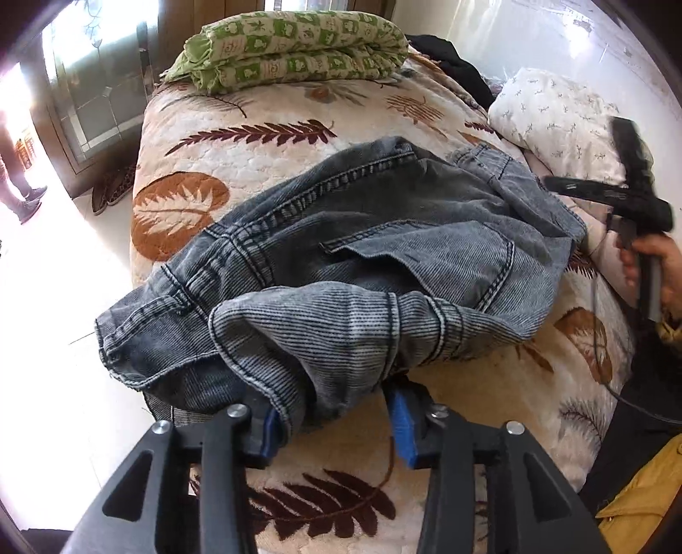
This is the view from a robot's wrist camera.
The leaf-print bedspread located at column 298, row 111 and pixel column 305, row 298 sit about 340 millimetres from each other.
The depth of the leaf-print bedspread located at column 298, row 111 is 306 millimetres.
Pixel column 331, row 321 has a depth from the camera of 89 millimetres.
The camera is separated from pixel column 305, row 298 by 93 millimetres.
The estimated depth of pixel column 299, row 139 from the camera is 274 millimetres.
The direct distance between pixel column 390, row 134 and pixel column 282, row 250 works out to 284 millimetres.
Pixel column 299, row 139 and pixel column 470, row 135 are 348 millimetres apart.
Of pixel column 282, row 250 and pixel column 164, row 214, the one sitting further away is pixel column 164, row 214.
